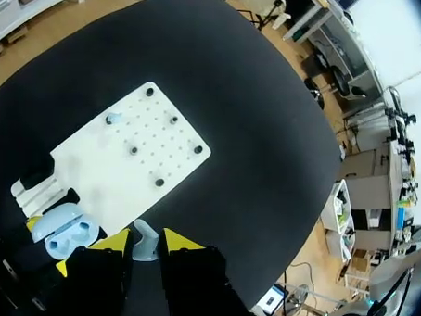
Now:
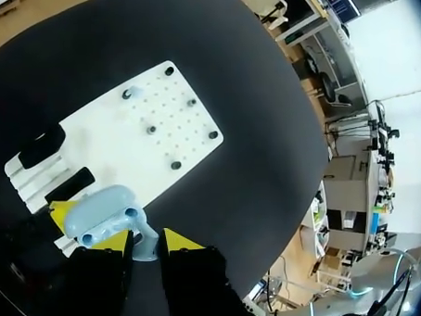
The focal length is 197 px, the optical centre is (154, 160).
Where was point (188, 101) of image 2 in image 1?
[170, 119]
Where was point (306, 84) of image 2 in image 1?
[319, 81]
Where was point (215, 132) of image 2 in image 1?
[200, 147]
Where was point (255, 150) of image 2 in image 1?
[249, 160]
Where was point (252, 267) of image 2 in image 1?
[254, 280]
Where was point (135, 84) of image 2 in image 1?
[118, 109]
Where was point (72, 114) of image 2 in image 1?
[63, 142]
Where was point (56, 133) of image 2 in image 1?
[48, 160]
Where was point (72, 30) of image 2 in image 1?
[61, 63]
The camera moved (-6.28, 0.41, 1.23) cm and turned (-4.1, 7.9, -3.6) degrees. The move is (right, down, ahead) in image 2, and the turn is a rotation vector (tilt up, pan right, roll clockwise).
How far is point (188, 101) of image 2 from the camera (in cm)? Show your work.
Match in image 1: (170, 119)
Lens distortion: small
Corrected for the turn = (170, 119) rotated by (4.1, -7.9, 3.6) degrees = (146, 104)
Disparity in x = 146 - 188 = -42 px
Pixels from centre = 146 - 154 = -8 px
Depth = (focal length * move right - pixels from centre * move ahead) / disparity = (197 * (-6.28) - (-8) * 1.23) / (-42) = (-1237.16 - (-9.84)) / (-42) = -1227.32 / (-42) = 29.2 cm
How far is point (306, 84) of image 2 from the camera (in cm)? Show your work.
Match in image 1: (319, 81)
Lens distortion: too large to triangulate
Estimated depth ≈ 177.7 cm
